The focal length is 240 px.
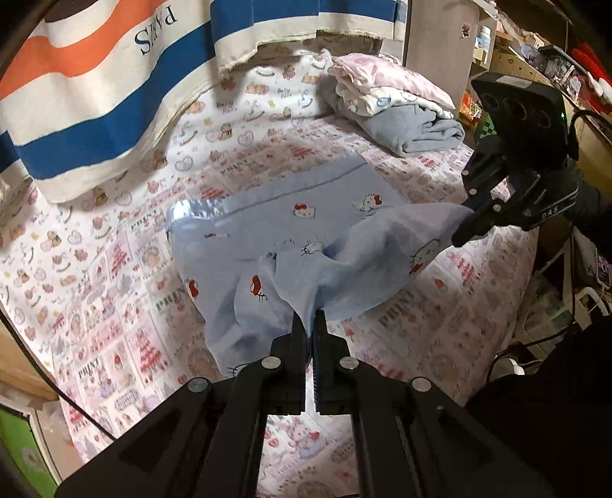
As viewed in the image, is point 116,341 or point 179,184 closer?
point 116,341

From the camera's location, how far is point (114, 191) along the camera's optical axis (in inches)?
11.63

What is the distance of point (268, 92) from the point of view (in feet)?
1.214

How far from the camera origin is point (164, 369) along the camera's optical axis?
0.620 ft

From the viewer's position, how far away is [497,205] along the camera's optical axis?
5.52 inches

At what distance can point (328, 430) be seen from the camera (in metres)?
0.162

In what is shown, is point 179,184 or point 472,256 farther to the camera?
point 179,184

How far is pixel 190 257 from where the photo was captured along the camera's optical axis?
0.780 feet

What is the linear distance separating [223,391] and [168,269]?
0.235 m

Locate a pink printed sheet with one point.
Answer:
(95,276)

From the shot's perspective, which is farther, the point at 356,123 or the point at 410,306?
the point at 356,123

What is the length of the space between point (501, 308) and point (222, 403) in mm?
327

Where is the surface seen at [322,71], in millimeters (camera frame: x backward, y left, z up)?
(-398, -38, 403)

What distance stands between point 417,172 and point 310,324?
364 millimetres

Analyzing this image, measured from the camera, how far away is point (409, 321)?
0.217 metres

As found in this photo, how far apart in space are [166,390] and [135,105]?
32.2 cm

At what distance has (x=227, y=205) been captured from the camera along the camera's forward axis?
31.0 cm

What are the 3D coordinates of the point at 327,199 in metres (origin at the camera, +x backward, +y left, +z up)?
(-0.321, -0.032, 0.079)
